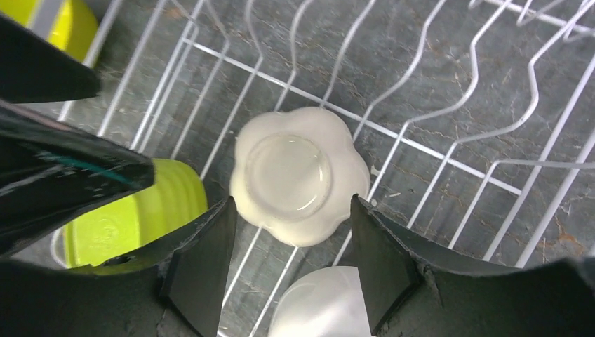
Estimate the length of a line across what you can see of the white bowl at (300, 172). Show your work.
Real size ≈ 9.1 cm
Opposite edges: (264, 113), (327, 237)
Size in the image = √((327 − 264)² + (237 − 113)²) = 139 px
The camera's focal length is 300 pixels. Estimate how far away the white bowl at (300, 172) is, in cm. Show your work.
Distance from the camera = focal length × real size ÷ size in the image = 300 × 9.1 ÷ 139 = 19.6 cm
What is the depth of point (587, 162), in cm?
20.4
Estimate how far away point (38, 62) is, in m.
0.14
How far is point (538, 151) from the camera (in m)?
0.21
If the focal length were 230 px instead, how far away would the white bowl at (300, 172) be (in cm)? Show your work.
Distance from the camera = focal length × real size ÷ size in the image = 230 × 9.1 ÷ 139 = 15.1 cm
